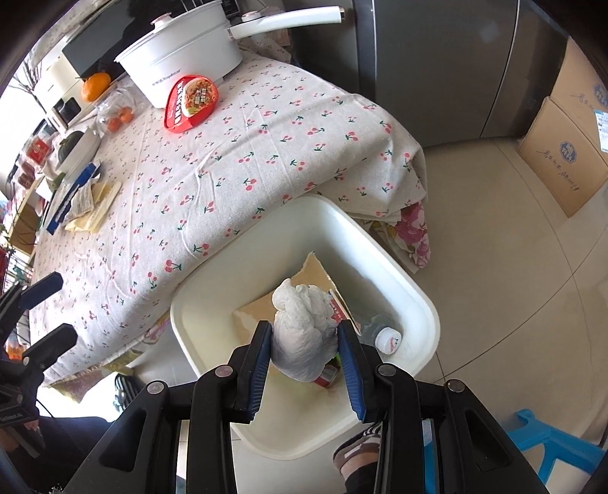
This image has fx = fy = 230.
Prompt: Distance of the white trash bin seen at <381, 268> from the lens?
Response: 22.2 cm.

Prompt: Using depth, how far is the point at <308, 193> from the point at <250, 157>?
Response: 7.3 cm.

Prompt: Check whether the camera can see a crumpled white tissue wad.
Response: Yes.

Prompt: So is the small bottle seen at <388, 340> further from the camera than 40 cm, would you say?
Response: No.

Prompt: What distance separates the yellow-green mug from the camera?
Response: This photo doesn't show any yellow-green mug.

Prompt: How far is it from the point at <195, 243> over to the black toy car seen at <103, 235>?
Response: I can't see the black toy car here.

